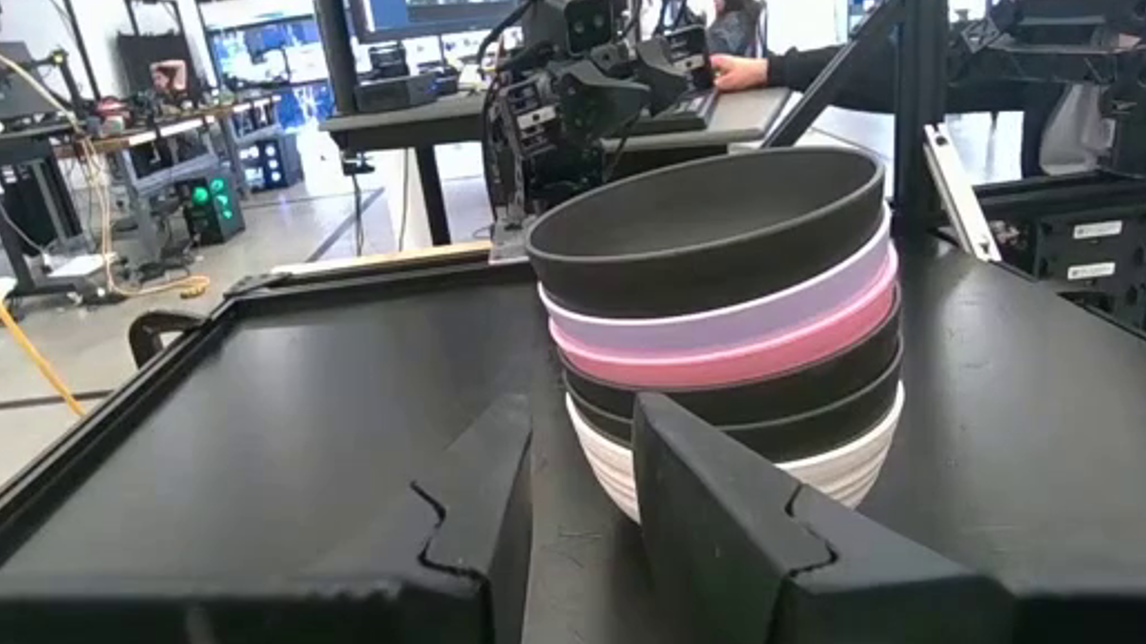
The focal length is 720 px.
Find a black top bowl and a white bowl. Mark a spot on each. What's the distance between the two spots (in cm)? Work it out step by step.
Black top bowl: at (768, 206), depth ≈ 35.5 cm
White bowl: at (841, 473), depth ≈ 28.2 cm
Offset in the image plane ≈ 11.5 cm
Depth offset = 35.5 − 28.2 = 7.3 cm
Distance = √(offset in the image plane² + depth offset²) = √(11.5² + 7.3²) = 13.6 cm
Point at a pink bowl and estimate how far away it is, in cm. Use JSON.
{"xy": [759, 362], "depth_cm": 25.9}
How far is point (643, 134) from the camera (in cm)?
110.1
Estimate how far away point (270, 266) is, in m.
3.967
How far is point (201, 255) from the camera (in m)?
4.345
